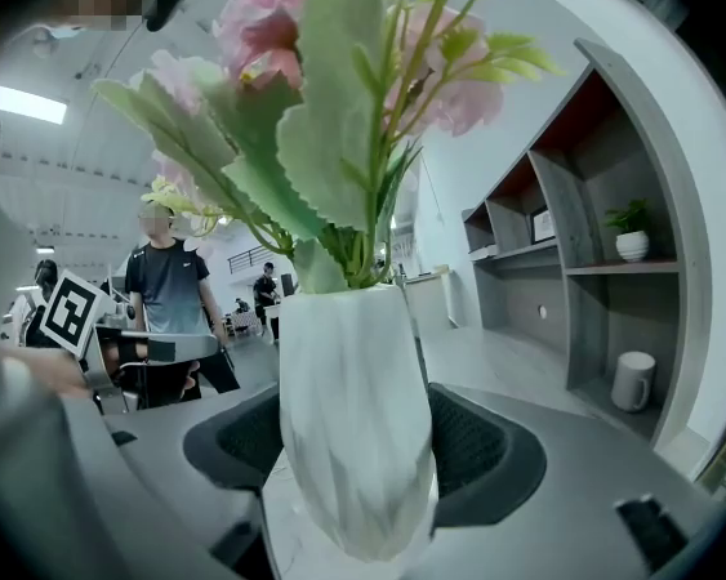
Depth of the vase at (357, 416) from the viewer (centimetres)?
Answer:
6 cm
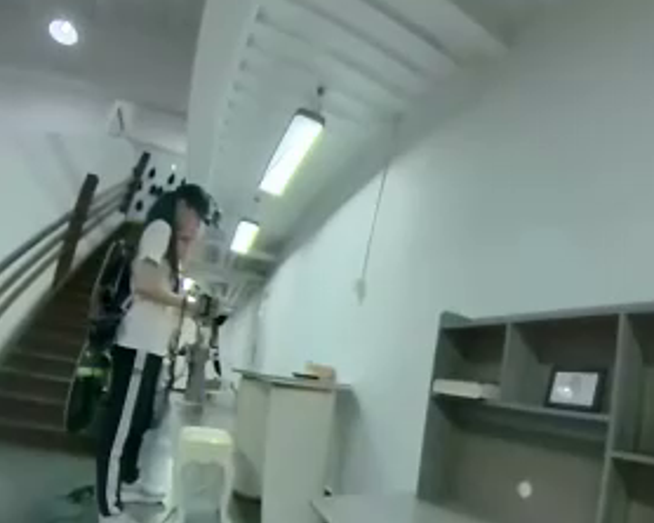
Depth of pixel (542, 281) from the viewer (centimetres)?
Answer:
89 cm
